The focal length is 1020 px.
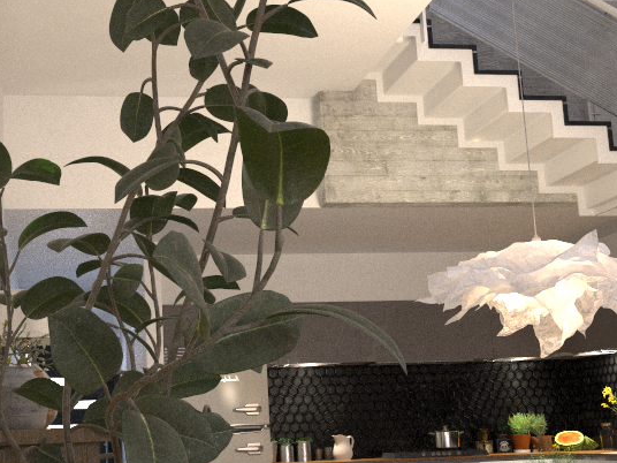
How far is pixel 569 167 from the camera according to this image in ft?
24.1

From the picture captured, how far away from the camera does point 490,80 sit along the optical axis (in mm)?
6792

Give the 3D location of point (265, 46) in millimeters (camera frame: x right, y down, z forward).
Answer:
(-277, -1170, 6495)

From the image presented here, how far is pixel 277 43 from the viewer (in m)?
6.45

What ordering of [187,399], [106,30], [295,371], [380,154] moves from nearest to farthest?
[106,30] → [380,154] → [187,399] → [295,371]

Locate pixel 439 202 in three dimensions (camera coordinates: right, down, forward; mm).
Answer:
(926, -208, 7460)

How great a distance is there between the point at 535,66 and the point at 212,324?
566 cm

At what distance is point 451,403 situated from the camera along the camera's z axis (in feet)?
30.6

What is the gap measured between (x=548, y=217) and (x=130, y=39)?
652 cm

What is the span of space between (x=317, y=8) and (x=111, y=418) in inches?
181

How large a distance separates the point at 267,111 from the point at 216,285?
0.74 m

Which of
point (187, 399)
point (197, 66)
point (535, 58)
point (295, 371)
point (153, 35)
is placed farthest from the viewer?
point (295, 371)

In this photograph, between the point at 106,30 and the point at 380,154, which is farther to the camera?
the point at 380,154

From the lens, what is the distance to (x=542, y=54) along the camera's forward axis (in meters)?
6.86

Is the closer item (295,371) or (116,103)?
(116,103)

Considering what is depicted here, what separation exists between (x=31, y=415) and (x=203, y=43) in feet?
6.95

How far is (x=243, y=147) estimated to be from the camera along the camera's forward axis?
4.65ft

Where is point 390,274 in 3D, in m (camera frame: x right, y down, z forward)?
(0.74, 0.40, 9.45)

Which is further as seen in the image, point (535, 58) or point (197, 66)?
point (535, 58)

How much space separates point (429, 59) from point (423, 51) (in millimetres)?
68

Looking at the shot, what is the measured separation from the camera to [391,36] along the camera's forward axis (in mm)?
6488

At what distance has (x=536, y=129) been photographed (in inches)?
282

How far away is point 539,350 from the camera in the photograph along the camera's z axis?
9.28 m
